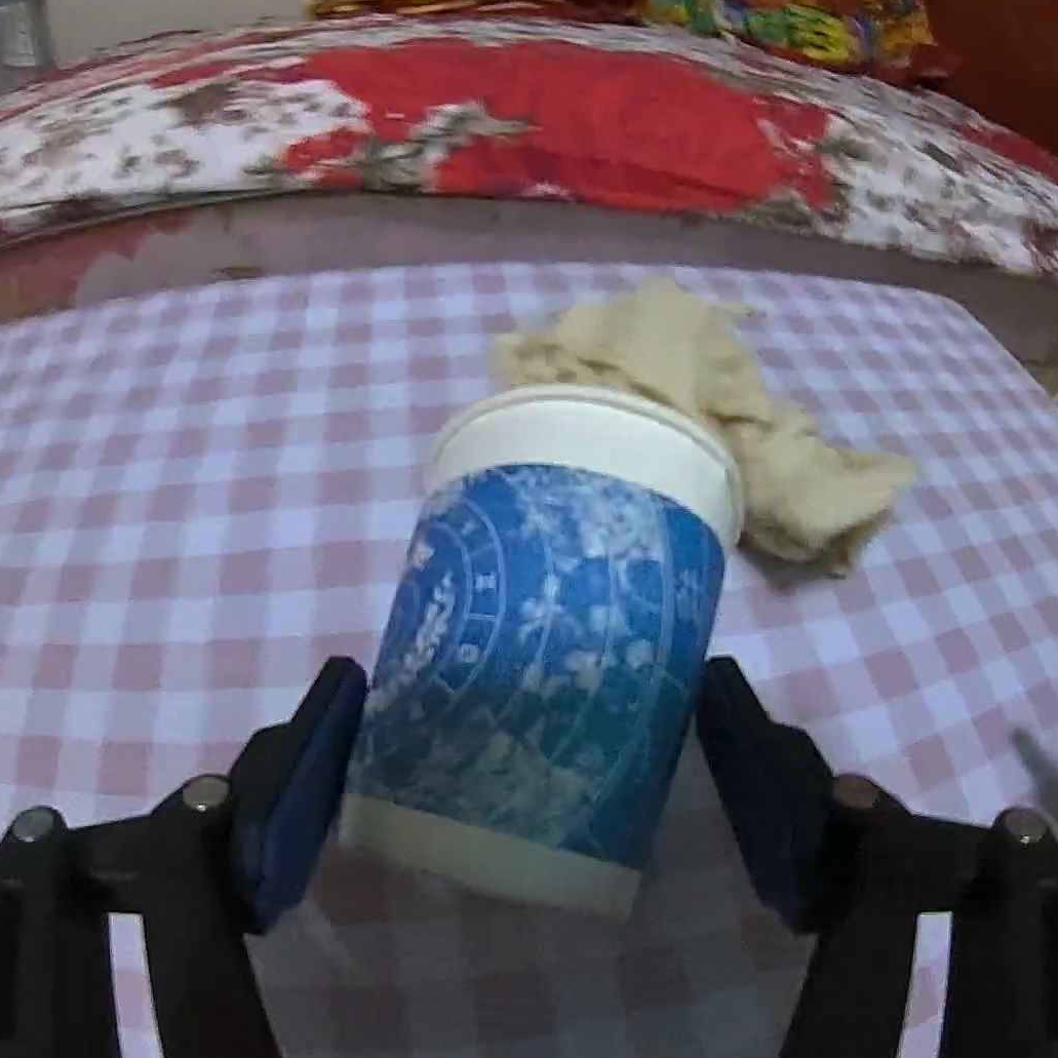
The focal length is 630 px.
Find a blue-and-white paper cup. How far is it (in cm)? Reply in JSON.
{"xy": [552, 616], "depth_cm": 9.4}
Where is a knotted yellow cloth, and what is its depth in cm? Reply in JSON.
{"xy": [660, 343], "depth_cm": 17.5}
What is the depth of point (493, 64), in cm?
30.4
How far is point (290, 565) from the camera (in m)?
0.17
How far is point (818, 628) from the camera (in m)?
0.16
